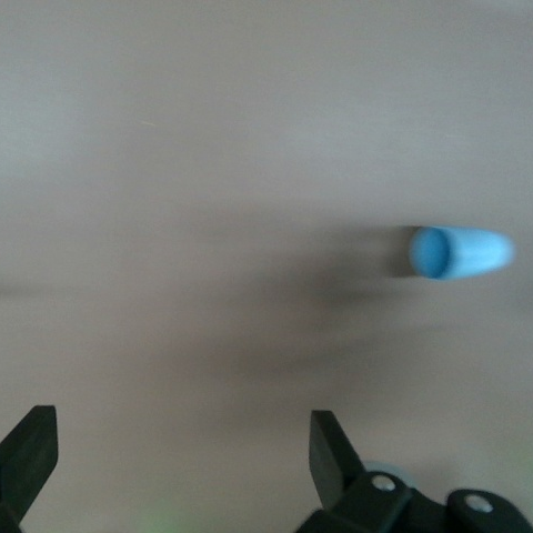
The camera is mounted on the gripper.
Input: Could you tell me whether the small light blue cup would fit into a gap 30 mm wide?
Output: No
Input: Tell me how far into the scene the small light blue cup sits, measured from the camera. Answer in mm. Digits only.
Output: 610
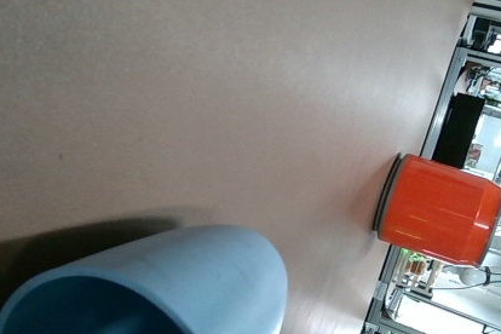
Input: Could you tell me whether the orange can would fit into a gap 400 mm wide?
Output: Yes
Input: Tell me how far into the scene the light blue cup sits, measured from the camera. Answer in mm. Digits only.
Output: 136
